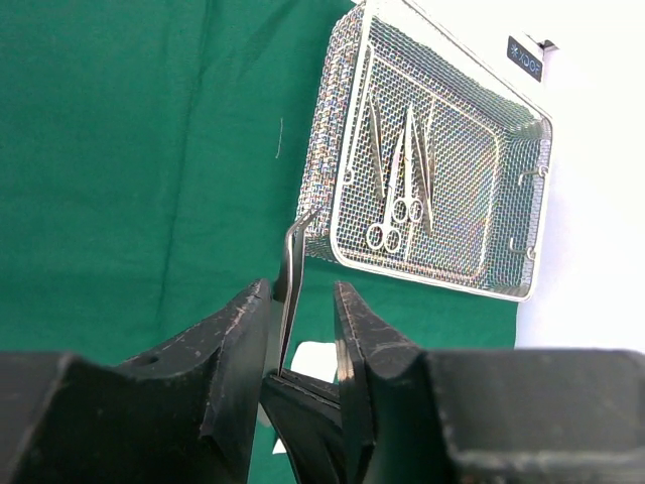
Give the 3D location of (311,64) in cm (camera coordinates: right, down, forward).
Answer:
(-0.3, -17.3, 37.4)

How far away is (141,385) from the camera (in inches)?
1.74

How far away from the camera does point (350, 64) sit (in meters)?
0.335

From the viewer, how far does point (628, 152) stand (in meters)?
0.574

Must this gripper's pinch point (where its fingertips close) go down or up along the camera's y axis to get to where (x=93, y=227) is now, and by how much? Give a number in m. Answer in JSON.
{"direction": "up", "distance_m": 0.030}

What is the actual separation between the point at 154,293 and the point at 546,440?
12.22 inches

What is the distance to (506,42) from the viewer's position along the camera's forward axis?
0.576 metres

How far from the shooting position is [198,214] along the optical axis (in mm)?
320

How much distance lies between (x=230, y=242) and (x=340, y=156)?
117mm

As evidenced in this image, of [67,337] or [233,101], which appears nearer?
[67,337]

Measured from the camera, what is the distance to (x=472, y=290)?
43.4 centimetres

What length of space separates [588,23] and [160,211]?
692mm

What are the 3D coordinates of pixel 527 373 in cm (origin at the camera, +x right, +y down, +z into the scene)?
(1.8, 1.1, 3.3)

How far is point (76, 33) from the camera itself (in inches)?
10.41

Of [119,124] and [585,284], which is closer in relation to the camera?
[119,124]

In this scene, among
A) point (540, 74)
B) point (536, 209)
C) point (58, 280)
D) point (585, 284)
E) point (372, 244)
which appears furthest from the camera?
point (540, 74)

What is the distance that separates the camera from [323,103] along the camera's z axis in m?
0.362

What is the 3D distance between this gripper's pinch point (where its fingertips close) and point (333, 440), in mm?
58

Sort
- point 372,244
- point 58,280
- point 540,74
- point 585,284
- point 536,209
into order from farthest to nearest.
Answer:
point 540,74 > point 585,284 > point 536,209 > point 372,244 > point 58,280

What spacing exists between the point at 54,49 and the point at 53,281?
6.06 inches

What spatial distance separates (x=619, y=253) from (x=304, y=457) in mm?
611

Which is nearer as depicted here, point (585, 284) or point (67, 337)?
point (67, 337)

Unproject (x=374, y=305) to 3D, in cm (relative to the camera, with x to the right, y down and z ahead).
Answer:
(6.6, 6.6, 44.1)

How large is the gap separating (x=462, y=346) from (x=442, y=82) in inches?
13.73

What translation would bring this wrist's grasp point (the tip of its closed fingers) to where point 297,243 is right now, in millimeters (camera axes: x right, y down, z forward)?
(-1, -18, 1)

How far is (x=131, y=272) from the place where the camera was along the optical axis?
0.965ft

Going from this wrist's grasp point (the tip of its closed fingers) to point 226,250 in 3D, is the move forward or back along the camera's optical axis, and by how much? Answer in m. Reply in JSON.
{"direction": "forward", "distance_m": 0.187}
